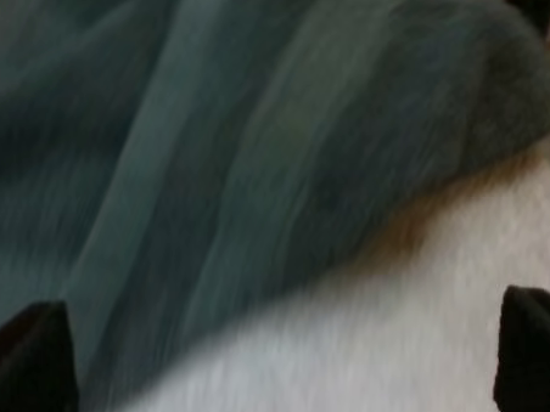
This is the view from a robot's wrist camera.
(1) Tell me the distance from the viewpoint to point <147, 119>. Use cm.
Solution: Approx. 27.4 cm.
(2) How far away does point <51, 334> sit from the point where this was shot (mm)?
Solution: Approx. 99 mm.
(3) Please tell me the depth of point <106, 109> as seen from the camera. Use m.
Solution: Approx. 0.288 m.
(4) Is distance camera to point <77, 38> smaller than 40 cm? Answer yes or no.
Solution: Yes.
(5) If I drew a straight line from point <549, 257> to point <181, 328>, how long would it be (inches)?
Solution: Approx. 4.9 in.
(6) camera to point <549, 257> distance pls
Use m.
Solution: Approx. 0.247 m.
